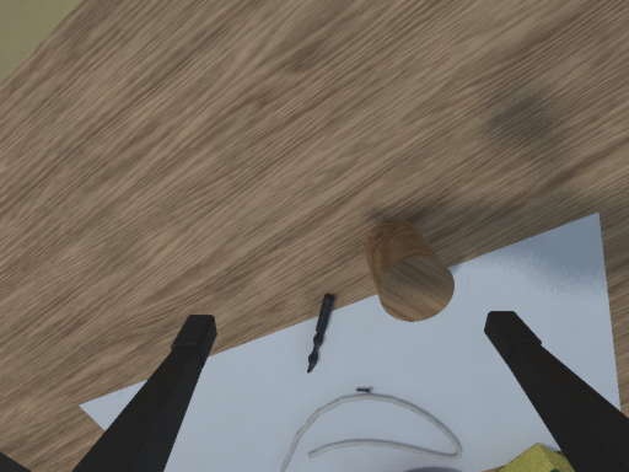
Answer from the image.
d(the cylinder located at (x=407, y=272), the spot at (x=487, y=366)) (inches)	8.8
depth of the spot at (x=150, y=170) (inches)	10.9
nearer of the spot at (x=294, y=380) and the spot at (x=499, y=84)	spot at (x=499, y=84)
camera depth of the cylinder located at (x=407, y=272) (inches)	9.0
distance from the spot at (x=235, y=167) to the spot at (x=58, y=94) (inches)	5.7
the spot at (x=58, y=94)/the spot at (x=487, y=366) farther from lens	spot at (x=487, y=366)
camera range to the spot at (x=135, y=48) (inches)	9.5
